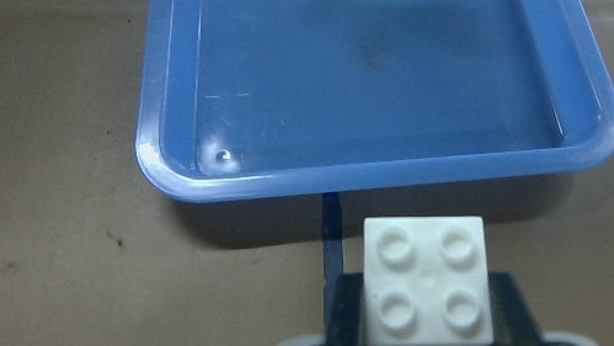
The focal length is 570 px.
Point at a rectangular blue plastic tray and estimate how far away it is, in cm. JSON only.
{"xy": [452, 67], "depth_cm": 36.6}
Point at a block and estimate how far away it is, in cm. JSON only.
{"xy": [425, 264], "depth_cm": 14.7}
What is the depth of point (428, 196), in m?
0.320
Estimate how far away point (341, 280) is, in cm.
15.4
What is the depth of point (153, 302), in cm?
28.1
